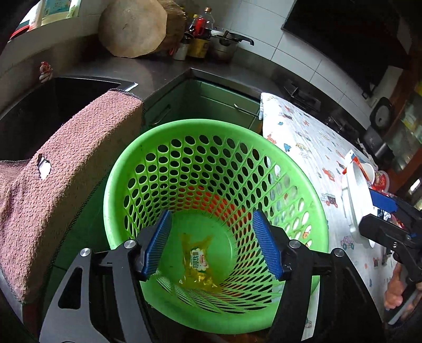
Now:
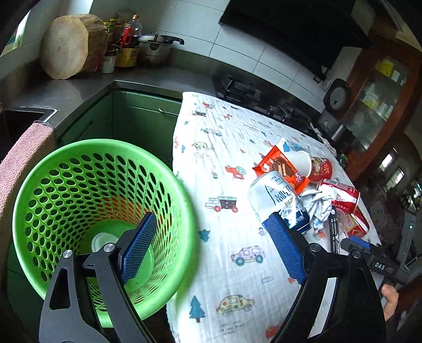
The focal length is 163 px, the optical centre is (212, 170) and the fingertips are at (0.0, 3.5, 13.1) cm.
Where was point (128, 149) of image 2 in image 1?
[254, 138]
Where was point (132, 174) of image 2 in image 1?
[250, 164]
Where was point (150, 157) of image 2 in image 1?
[279, 150]
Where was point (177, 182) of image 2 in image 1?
[305, 177]
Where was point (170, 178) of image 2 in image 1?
[299, 173]
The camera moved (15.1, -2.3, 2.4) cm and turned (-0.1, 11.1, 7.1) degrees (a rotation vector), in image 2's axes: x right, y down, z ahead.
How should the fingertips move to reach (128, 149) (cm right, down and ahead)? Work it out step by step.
Match in image 1: (254, 138)
Lens distortion: too large to triangulate
Depth ≈ 23.9 cm
Right of the camera ≈ -13.8 cm
Down from the camera ≈ -3.3 cm
Offset = (right, down, depth) - fingertips = (-13.8, -3.3, 23.9) - (0.0, 3.5, 13.1) = (-13.8, -6.8, 10.8) cm
Between the fingers? no
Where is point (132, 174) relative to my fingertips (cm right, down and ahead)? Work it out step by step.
Match in image 1: (250, 164)
Lens distortion: too large to triangulate
Depth ≈ 26.4 cm
Right of the camera ≈ -14.3 cm
Down from the camera ≈ 0.7 cm
Offset = (right, down, depth) - fingertips = (-14.3, 0.7, 26.4) - (0.0, 3.5, 13.1) = (-14.3, -2.8, 13.3) cm
Between the fingers? no
